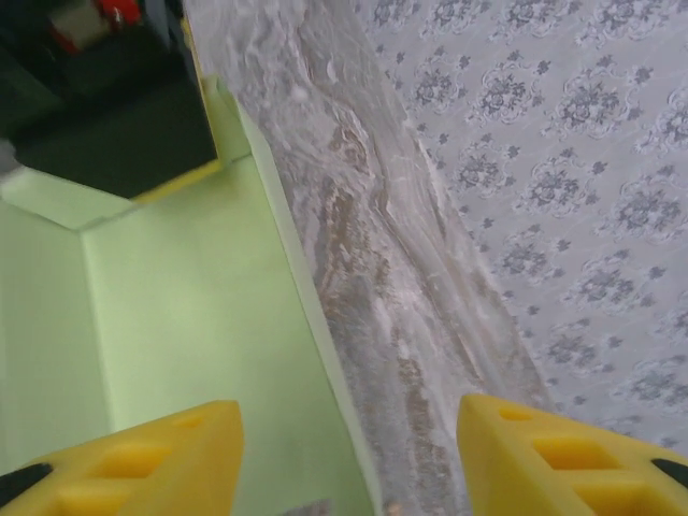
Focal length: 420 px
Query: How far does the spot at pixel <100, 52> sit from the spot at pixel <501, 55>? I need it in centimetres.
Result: Approximately 45.2 cm.
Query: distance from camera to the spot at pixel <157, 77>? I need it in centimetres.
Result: Approximately 11.0 cm.
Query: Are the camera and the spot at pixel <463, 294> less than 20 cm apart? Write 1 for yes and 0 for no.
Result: 0
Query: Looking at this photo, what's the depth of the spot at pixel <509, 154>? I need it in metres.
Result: Approximately 0.467 m.
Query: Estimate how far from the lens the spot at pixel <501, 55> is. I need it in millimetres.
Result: Approximately 445 mm.
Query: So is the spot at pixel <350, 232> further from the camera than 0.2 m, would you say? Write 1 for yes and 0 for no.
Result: 1
